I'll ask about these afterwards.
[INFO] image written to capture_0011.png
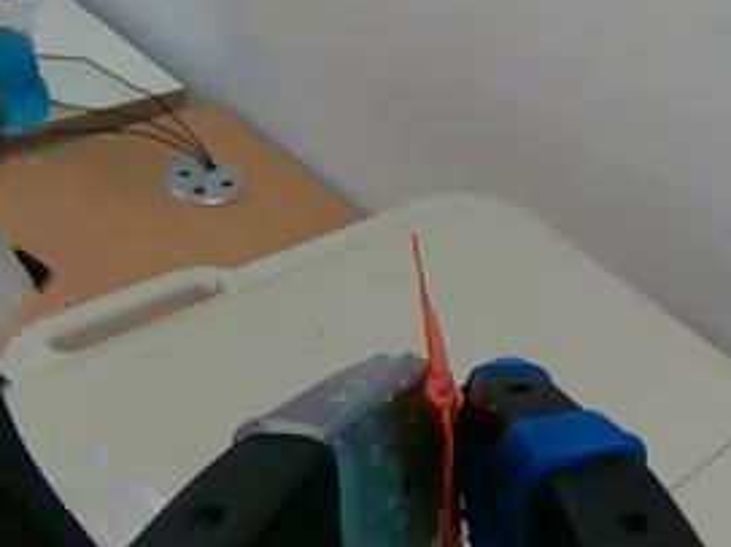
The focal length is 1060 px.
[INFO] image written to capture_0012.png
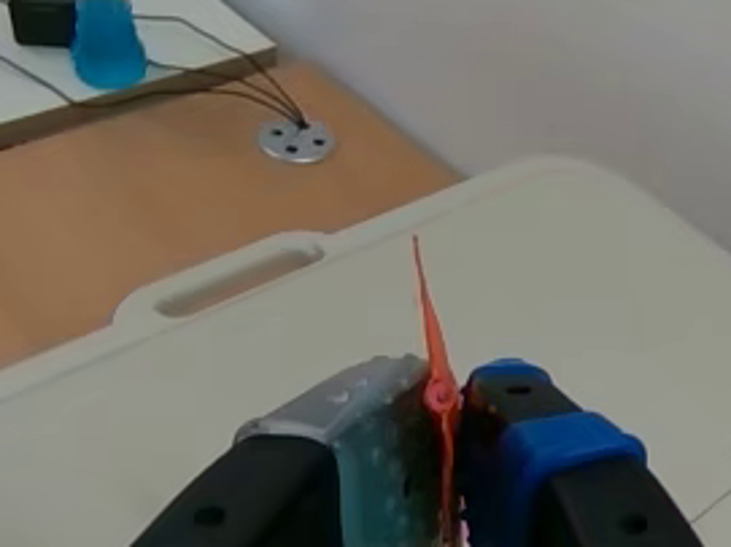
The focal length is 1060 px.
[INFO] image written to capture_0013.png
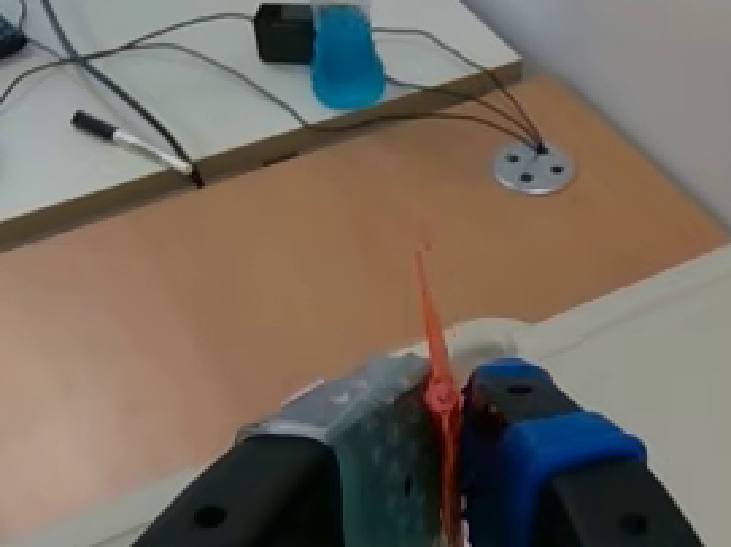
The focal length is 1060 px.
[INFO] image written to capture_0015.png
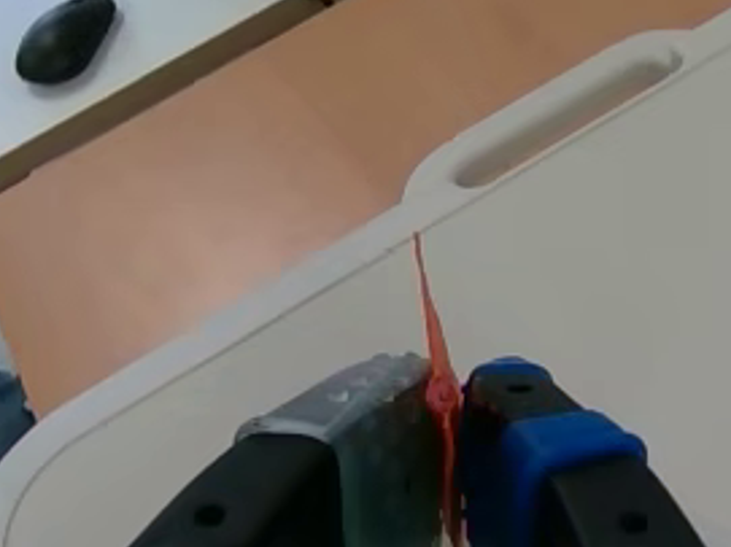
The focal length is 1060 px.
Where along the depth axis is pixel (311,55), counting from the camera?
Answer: approximately 854 millimetres
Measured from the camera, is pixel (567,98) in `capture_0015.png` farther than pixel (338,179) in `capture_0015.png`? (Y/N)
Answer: N
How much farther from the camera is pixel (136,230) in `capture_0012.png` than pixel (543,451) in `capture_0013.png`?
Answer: 872 millimetres
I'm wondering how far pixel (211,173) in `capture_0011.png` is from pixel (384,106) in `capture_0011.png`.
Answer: approximately 204 millimetres
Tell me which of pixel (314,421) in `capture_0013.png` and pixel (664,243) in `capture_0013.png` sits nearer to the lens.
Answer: pixel (314,421) in `capture_0013.png`
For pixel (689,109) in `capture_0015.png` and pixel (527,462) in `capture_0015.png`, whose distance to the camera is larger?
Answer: pixel (689,109) in `capture_0015.png`
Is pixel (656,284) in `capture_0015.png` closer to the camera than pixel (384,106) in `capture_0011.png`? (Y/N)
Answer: Y
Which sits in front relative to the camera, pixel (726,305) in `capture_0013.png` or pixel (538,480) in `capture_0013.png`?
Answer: pixel (538,480) in `capture_0013.png`
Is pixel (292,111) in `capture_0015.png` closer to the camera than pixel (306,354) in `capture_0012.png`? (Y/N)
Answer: N
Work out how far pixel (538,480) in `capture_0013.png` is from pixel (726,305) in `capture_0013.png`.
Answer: approximately 447 millimetres
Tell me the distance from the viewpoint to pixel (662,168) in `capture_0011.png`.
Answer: approximately 783 millimetres
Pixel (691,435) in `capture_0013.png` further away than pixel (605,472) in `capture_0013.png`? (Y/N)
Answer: Y
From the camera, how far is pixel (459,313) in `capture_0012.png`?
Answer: approximately 597 millimetres
